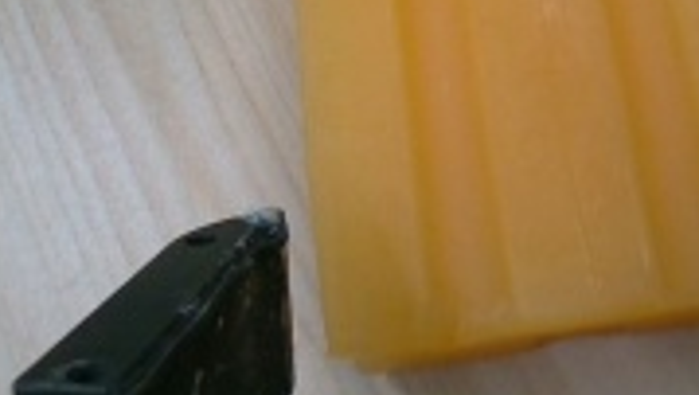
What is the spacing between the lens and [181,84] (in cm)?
16.7

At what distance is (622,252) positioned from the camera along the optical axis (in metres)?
0.11

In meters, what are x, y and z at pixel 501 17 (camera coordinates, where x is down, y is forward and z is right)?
(-0.027, 0.126, 0.023)

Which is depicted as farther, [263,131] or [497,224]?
[263,131]

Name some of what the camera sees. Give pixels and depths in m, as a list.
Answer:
- orange block [548, 41]: 0.124 m

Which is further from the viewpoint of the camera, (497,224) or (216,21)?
(216,21)

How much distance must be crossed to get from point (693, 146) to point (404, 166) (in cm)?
4.2

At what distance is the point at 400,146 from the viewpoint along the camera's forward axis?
0.408 feet

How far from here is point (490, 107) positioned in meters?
0.12

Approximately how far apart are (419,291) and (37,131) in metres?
0.09

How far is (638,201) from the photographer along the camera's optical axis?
11.5cm

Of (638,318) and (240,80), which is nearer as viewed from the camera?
(638,318)

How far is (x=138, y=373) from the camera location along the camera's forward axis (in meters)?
0.07

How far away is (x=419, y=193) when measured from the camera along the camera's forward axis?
12.2cm

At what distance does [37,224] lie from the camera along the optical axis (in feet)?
0.54

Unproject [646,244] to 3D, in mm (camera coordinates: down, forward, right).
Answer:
(7, 114, 41)

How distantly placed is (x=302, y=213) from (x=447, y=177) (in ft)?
0.13
